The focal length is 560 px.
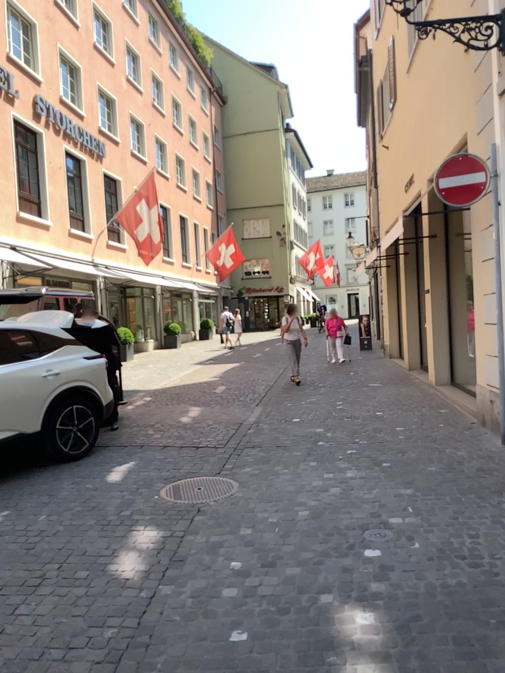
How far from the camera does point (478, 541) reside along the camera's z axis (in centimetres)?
352

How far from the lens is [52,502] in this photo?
4.76m

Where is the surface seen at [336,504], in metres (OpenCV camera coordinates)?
(0.65, 1.33, 4.35)

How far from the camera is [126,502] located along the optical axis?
467 cm

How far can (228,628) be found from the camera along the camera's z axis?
9.10 feet

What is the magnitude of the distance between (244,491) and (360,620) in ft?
7.11

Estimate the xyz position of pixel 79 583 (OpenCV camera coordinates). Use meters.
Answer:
(-1.04, 1.48, 3.31)

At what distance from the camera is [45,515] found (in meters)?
4.47

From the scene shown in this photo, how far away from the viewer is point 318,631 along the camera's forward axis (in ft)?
8.81

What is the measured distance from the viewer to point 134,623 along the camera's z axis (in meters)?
2.88

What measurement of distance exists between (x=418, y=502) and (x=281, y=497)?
110 centimetres

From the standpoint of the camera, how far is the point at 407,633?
8.55 ft

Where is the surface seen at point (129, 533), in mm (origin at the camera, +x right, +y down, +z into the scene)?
(-904, 1444, 4031)

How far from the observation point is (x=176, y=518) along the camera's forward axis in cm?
430
